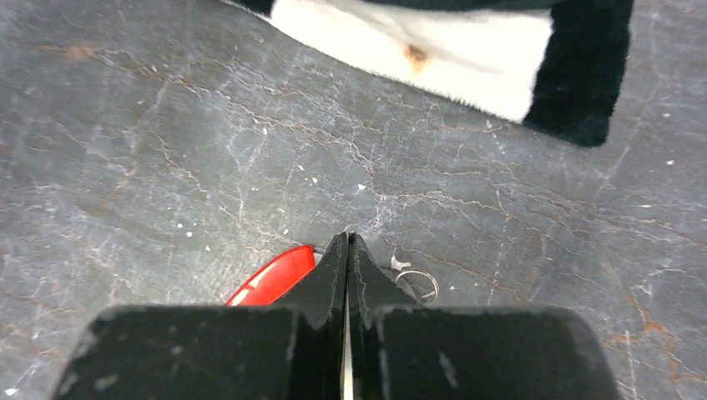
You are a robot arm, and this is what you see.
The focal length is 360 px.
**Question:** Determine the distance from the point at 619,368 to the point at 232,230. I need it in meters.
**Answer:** 0.216 meters

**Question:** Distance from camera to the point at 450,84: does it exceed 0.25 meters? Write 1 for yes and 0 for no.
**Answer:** 0

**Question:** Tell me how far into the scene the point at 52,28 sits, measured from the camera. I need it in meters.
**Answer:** 0.221 meters

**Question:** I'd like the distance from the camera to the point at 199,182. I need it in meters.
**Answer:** 0.205 meters

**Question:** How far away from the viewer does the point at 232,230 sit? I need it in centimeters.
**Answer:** 20.1 centimeters

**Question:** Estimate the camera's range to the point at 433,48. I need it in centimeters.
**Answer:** 18.9 centimeters

